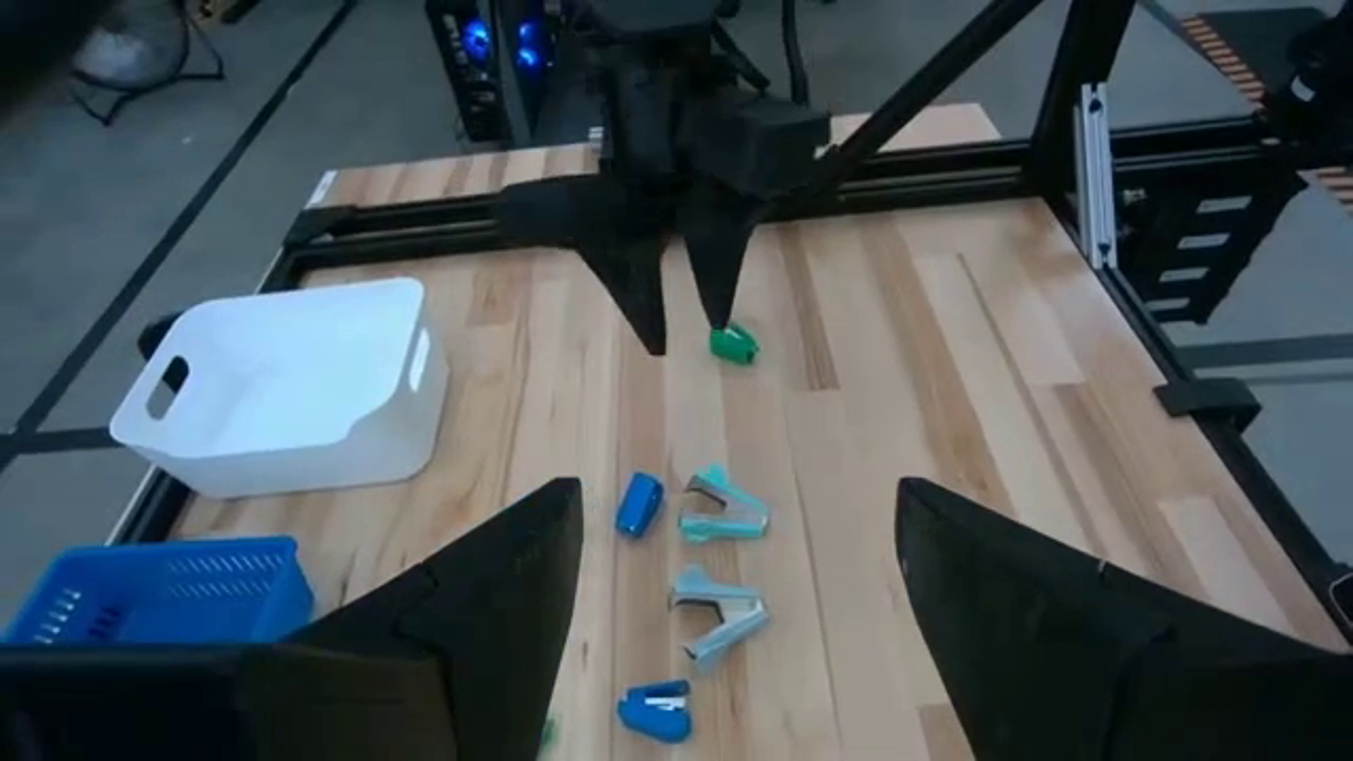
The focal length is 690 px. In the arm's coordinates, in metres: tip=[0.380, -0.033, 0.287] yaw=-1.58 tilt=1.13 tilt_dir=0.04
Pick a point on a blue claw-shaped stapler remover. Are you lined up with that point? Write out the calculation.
Blue claw-shaped stapler remover: at (656, 715)
Spot straight below the gripper: below the image
Error right in the image: about -0.055 m
Error up in the image: about 0.064 m
Image right, in the arm's axes = (cos(yaw), sin(yaw)) = (cos(-1.58), sin(-1.58)) = (-0.009, -1.000)
Image up, in the arm's axes = (-sin(yaw), cos(yaw)) = (1.000, -0.009)
Move = error right * image right + error up * image up = -0.055 * (-0.009, -1.000) + 0.064 * (1.000, -0.009) = (0.064, 0.054) m
Target = tip + move = (0.380, -0.033) + (0.064, 0.054) = (0.444, 0.021) m
Distance to move = sqrt(0.064^2 + 0.054^2) = 0.084 m
Lined up (within 0.02 m)? 0.084 >= 0.02, so no
